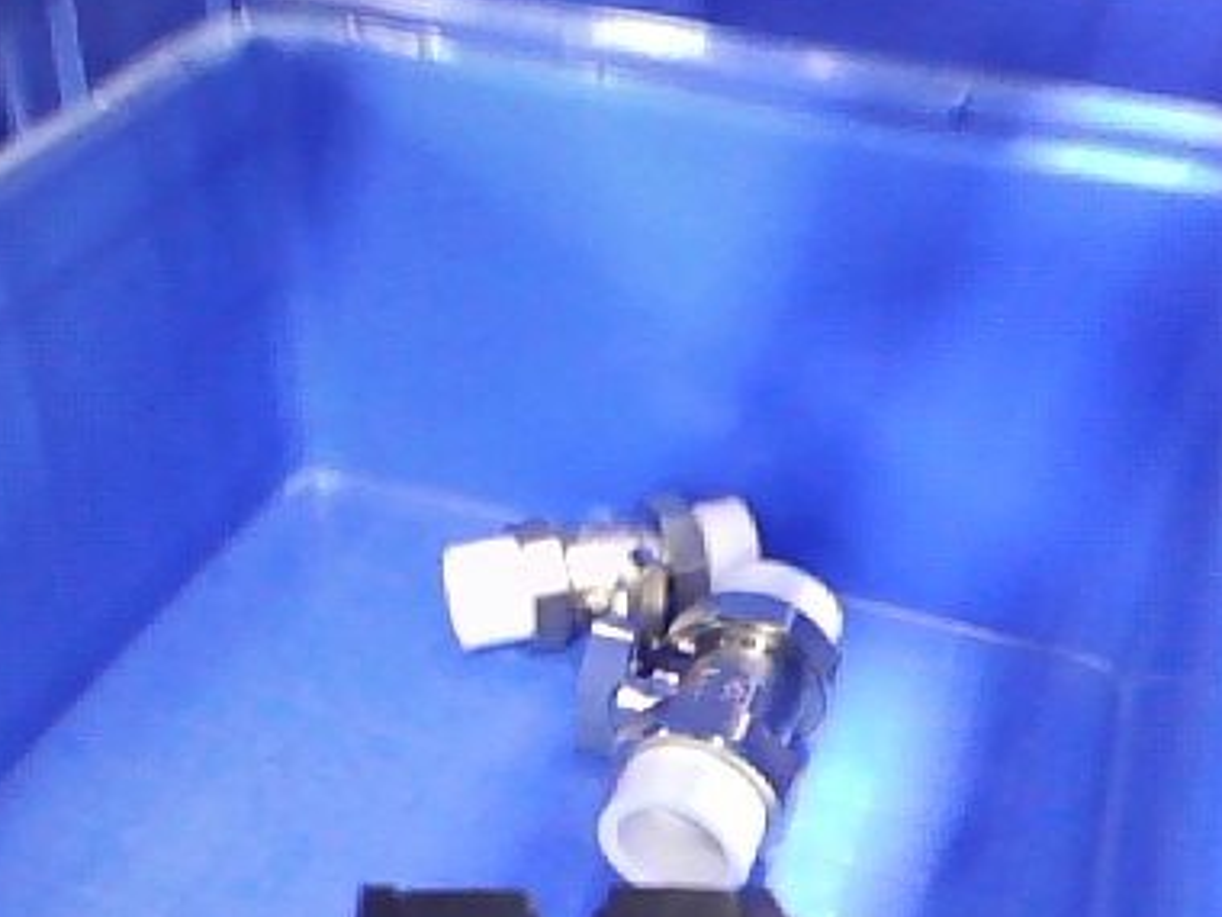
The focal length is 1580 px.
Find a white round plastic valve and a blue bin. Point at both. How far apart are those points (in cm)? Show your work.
White round plastic valve: pixel (683, 818), depth ≈ 38.2 cm
Blue bin: pixel (1191, 4), depth ≈ 77.8 cm
Difference in the image plane ≈ 43.6 cm
Depth difference = 77.8 - 38.2 = 39.6 cm
Distance = sqrt(difference in the image plane^2 + depth difference^2) = sqrt(43.6^2 + 39.6^2) = 58.9 cm
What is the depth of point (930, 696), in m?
0.461
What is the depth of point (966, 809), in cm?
42.6
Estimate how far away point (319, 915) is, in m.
0.395
